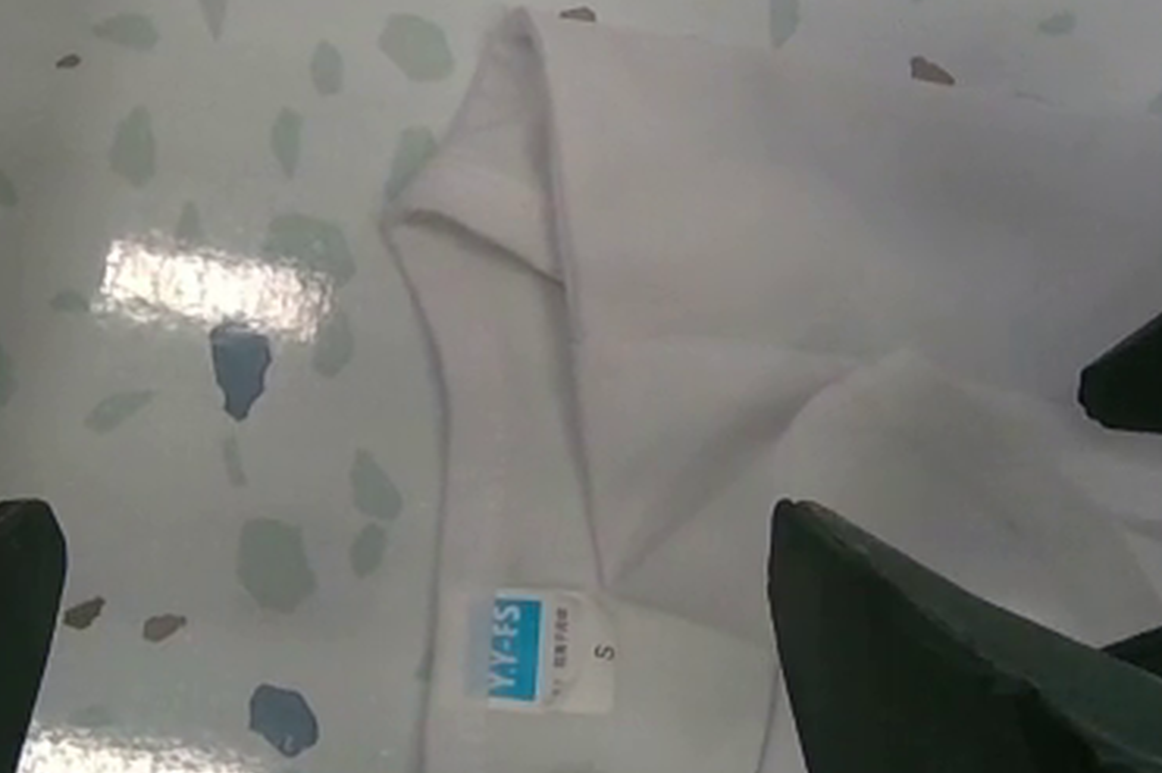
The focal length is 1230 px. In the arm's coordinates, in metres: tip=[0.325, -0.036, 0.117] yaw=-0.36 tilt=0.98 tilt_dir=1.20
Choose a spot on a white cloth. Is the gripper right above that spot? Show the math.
White cloth: at (718, 280)
Where the gripper would land: (423, 516)
Gap right in the image ≈ 0.063 m
Gap up in the image ≈ 0.051 m
Image right, in the arm's axes = (cos(yaw), sin(yaw)) = (cos(-0.36), sin(-0.36)) = (0.936, -0.352)
Image up, in the arm's axes = (-sin(yaw), cos(yaw)) = (0.352, 0.936)
Move = gap right × image right + gap up × image up = 0.063 × (0.936, -0.352) + 0.051 × (0.352, 0.936) = (0.077, 0.026) m
Goal = tip + move = (0.325, -0.036) + (0.077, 0.026) = (0.402, -0.010) m
Distance to move = √(0.077² + 0.026²) = 0.081 m
Lined up (within 0.02 m)? 0.081 ≥ 0.02, so no
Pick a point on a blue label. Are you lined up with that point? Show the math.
Blue label: at (515, 614)
Where the gripper would land: (423, 516)
Gap right in the image ≈ 0.019 m
Gap up in the image ≈ -0.020 m
Image right, in the arm's axes = (cos(yaw), sin(yaw)) = (cos(-0.36), sin(-0.36)) = (0.936, -0.352)
Image up, in the arm's axes = (-sin(yaw), cos(yaw)) = (0.352, 0.936)
Move = gap right × image right + gap up × image up = 0.019 × (0.936, -0.352) + (-0.020) × (0.352, 0.936) = (0.011, -0.025) m
Goal = tip + move = (0.325, -0.036) + (0.011, -0.025) = (0.336, -0.061) m
Distance to move = √(0.011² + (-0.025)²) = 0.027 m
Lined up (within 0.02 m)? 0.027 ≥ 0.02, so no
